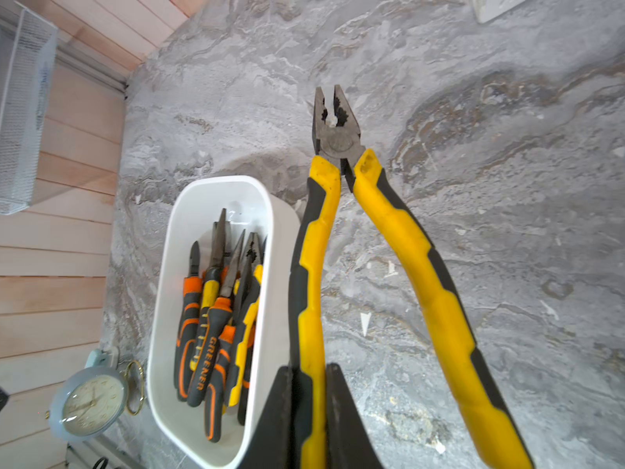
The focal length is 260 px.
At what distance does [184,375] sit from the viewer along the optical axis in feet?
0.896

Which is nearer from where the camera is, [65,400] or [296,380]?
[296,380]

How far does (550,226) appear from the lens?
175 millimetres

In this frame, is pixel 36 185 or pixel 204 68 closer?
pixel 204 68

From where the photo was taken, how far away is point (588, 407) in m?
0.157

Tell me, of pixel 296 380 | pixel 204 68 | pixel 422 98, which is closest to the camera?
pixel 296 380

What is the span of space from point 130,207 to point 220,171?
0.285 meters

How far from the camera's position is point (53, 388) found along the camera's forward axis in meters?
0.525

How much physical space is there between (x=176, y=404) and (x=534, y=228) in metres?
0.366

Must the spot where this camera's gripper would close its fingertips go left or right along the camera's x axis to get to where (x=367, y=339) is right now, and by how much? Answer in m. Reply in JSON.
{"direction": "right", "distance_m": 0.048}

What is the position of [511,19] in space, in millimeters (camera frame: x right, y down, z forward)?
(154, -155, 202)

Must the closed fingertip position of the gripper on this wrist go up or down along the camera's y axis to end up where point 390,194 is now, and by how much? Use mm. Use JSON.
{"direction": "up", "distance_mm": 63}

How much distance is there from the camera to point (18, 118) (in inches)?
18.11

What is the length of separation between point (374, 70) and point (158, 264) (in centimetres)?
42.7

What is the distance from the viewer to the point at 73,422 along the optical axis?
35.7 cm

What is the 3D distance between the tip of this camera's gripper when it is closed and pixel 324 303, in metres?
0.166

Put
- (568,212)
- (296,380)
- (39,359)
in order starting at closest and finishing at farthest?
(296,380) → (568,212) → (39,359)

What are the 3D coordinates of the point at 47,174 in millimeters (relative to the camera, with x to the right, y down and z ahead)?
(-536, -113, 525)

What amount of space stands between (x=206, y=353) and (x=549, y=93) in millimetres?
345

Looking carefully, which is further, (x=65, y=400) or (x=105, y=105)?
(x=105, y=105)

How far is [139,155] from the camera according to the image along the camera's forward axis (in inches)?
21.33

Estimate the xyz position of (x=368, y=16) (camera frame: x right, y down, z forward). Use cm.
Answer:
(5.9, -21.4, 27.4)

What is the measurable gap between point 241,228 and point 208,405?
0.183 meters

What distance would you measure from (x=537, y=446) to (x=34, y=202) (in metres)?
0.795

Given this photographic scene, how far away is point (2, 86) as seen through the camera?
470mm

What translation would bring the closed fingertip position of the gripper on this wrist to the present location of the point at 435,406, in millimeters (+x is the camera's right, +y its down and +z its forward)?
(92, 71, 104)

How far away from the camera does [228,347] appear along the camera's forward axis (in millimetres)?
256
